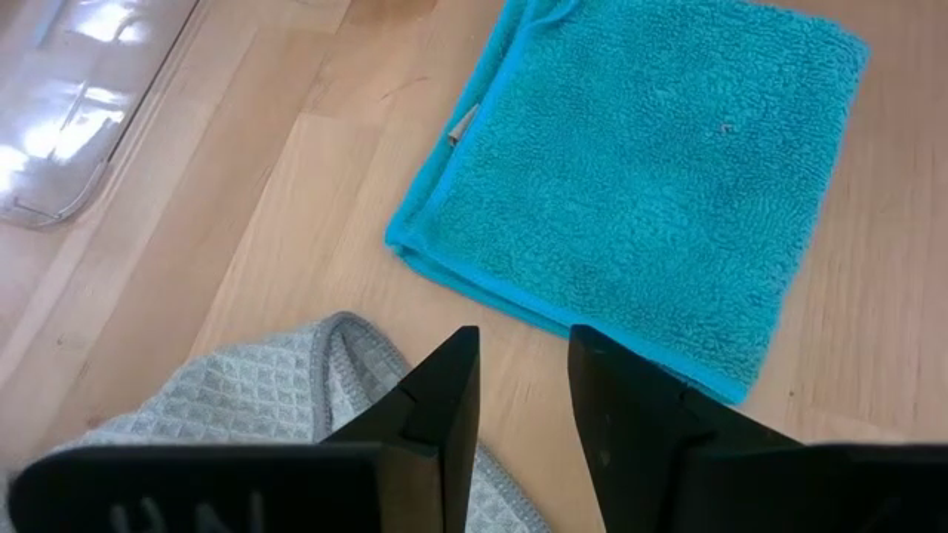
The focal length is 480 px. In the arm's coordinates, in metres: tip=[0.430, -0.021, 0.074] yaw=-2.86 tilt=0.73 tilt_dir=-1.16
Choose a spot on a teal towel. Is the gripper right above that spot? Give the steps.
Teal towel: pixel (611, 213)
Spot straight below the gripper: (530, 395)
Gap right in the picture ~ 0.034 m
Gap up in the picture ~ 0.065 m
Picture right, in the arm's axes = (cos(yaw), sin(yaw)) = (cos(-2.86), sin(-2.86)) = (-0.961, -0.278)
Picture up, in the arm's axes = (-sin(yaw), cos(yaw)) = (0.278, -0.961)
Move = gap right * picture right + gap up * picture up = 0.034 * (-0.961, -0.278) + 0.065 * (0.278, -0.961) = (-0.015, -0.072) m
New position = tip + move = (0.430, -0.021) + (-0.015, -0.072) = (0.415, -0.093) m
Distance to move = sqrt((-0.015)**2 + (-0.072)**2) = 0.074 m
Lined up (within 0.02 m)? 0.074 >= 0.02, so no
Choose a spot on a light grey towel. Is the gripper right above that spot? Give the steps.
Light grey towel: pixel (277, 390)
Spot straight below the gripper: (530, 395)
Gap right in the picture ~ -0.091 m
Gap up in the picture ~ 0.001 m
Picture right, in the arm's axes = (cos(yaw), sin(yaw)) = (cos(-2.86), sin(-2.86)) = (-0.961, -0.278)
Picture up, in the arm's axes = (-sin(yaw), cos(yaw)) = (0.278, -0.961)
Move = gap right * picture right + gap up * picture up = -0.091 * (-0.961, -0.278) + 0.001 * (0.278, -0.961) = (0.088, 0.024) m
New position = tip + move = (0.430, -0.021) + (0.088, 0.024) = (0.518, 0.003) m
Distance to move = sqrt(0.088**2 + 0.024**2) = 0.091 m
Lined up (within 0.02 m)? 0.091 >= 0.02, so no
